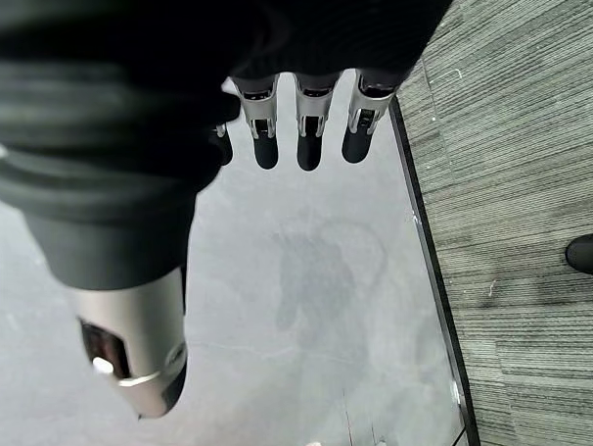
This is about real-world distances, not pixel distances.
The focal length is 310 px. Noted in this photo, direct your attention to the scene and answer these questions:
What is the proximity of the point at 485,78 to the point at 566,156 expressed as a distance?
0.714 ft

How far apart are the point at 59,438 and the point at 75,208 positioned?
0.258 metres

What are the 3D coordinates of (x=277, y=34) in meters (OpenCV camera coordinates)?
(-0.004, -0.037, 0.064)

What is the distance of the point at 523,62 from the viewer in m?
0.640

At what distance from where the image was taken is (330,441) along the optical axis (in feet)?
1.259

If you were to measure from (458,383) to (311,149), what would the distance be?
71.3 cm

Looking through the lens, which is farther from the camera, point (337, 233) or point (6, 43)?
point (337, 233)

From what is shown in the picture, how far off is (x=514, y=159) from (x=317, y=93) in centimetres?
64.7

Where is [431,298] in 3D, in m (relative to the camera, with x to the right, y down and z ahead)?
(0.286, 0.162, 0.675)

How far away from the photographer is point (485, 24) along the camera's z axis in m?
0.677

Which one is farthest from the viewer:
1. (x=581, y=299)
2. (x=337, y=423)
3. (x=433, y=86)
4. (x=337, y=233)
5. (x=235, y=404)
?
(x=433, y=86)

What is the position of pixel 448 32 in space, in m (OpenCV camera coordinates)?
(0.331, -0.414, 0.722)

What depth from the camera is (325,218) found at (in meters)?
0.476

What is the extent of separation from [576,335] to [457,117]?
19.04 inches

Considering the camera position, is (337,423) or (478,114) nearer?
(337,423)

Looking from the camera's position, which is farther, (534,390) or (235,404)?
(534,390)

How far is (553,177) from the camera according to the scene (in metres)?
0.611

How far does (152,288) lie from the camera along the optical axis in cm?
6.5

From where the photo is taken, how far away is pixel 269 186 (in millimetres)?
408

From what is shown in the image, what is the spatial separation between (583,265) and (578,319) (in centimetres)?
11.1

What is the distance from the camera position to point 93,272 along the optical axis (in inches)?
2.30

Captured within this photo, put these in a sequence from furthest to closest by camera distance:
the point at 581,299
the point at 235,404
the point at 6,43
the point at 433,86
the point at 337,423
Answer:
the point at 433,86, the point at 581,299, the point at 337,423, the point at 235,404, the point at 6,43

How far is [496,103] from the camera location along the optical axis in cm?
66.8
